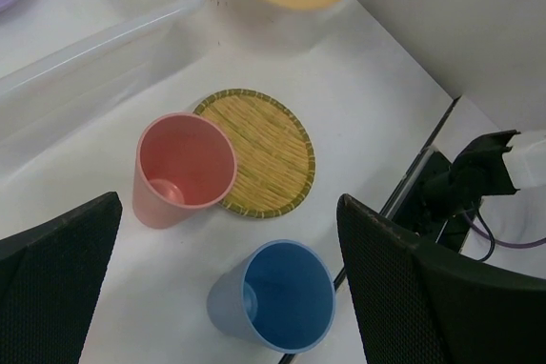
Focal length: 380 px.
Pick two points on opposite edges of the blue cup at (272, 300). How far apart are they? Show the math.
Actual span ≈ 8.5 cm
Endpoints: (258, 343), (292, 241)
Apparent span = √((292 − 258)² + (343 − 241)²) = 108 px
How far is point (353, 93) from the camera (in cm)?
62.0
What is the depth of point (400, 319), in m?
0.087
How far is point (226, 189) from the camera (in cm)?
31.3
